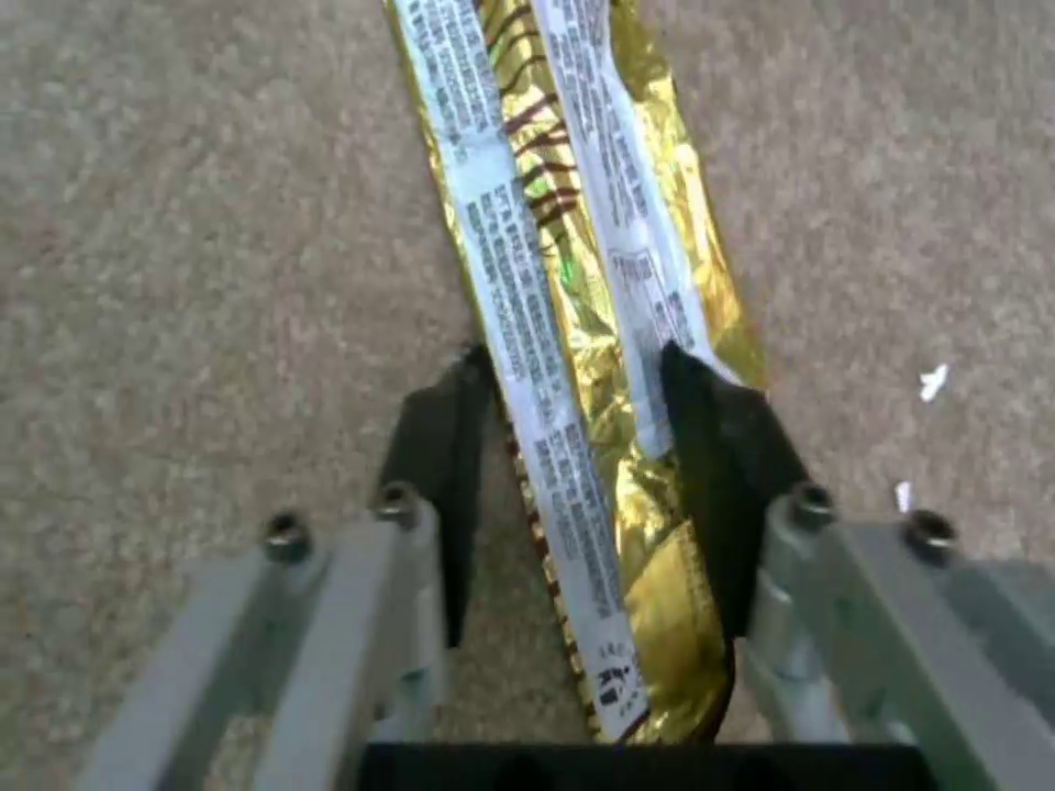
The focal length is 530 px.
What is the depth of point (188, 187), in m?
0.11
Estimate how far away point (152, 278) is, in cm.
10.4
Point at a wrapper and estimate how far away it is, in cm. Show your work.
Pixel: (562, 155)
Edges: (500, 379), (741, 312)
Size in the image = sqrt((741 - 500)^2 + (379 - 312)^2) = 250 px
True size ≈ 6.2 cm
Distance = focal length * true size / size in the image = 530 * 6.2 / 250 = 13.1 cm
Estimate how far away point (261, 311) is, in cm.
10.9
